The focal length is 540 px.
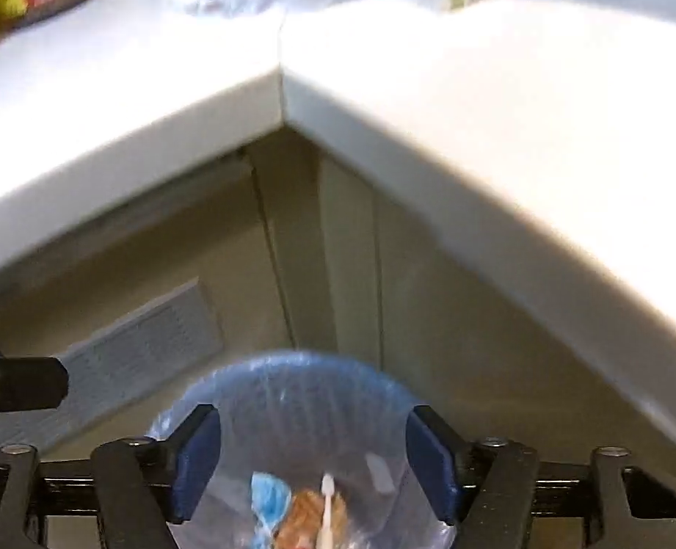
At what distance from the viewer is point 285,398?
46.4 cm

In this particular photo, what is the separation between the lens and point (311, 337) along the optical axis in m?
0.494

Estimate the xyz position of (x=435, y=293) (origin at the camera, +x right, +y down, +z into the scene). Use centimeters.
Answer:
(5.8, 1.1, 32.2)

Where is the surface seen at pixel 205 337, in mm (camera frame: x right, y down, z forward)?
(-102, 49, 418)

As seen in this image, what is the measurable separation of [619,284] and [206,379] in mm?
347

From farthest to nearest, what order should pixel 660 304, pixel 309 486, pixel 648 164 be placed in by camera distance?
pixel 309 486, pixel 648 164, pixel 660 304

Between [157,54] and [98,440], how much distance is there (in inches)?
12.01

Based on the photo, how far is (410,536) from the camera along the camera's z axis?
0.412 metres

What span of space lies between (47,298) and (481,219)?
0.263 meters

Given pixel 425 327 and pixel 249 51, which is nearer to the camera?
pixel 249 51

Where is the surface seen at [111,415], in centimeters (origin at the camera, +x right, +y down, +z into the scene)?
(-17.9, 11.2, 40.2)

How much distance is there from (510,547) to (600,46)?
336 mm

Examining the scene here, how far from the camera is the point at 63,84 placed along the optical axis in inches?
13.46

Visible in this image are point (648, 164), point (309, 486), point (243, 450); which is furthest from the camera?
point (309, 486)

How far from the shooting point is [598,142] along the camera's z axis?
225mm

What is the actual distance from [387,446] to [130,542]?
0.411 metres

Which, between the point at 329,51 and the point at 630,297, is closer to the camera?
the point at 630,297

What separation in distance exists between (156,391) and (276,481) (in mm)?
150

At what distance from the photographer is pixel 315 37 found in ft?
1.090

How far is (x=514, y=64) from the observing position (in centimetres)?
28.6

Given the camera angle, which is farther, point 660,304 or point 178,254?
point 178,254

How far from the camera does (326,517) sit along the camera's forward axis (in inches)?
19.50

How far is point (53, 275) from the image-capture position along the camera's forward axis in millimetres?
308
